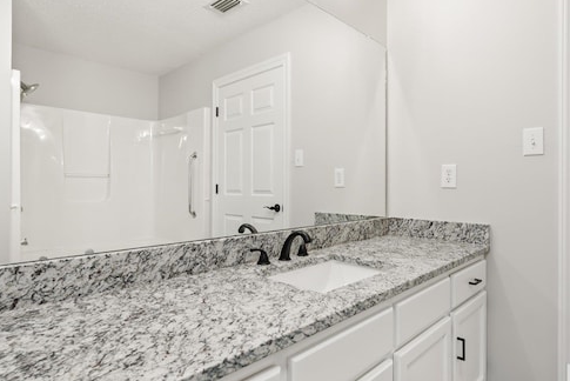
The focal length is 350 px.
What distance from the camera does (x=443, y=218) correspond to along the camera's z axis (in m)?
1.81

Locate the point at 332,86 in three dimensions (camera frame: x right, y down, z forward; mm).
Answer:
(249, -541, 1808)

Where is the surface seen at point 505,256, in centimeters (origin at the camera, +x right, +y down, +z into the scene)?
(106, 32, 160)

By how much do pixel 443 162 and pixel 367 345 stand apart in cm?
122

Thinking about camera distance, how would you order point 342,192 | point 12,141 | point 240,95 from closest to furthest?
point 12,141, point 240,95, point 342,192

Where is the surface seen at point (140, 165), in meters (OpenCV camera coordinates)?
(-0.44, -0.08, 1.12)

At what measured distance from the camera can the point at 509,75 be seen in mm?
1583

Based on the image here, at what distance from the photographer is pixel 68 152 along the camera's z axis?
3.24ft

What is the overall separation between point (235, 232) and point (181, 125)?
0.44m

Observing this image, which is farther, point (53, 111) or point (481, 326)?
point (481, 326)

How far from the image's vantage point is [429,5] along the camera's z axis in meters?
1.86

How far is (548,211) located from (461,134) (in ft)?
1.74

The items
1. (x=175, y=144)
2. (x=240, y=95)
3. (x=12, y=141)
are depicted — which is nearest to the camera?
(x=12, y=141)

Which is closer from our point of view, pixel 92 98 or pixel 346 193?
pixel 92 98

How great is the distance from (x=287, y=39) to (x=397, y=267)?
1.07 m

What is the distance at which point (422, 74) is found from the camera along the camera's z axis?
1890mm

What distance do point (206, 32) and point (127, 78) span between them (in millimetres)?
354

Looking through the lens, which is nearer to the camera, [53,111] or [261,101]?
[53,111]

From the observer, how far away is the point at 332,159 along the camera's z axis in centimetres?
181

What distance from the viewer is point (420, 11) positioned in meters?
1.91

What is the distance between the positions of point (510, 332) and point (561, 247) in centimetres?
47

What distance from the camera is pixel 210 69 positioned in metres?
1.31

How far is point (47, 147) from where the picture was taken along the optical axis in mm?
952
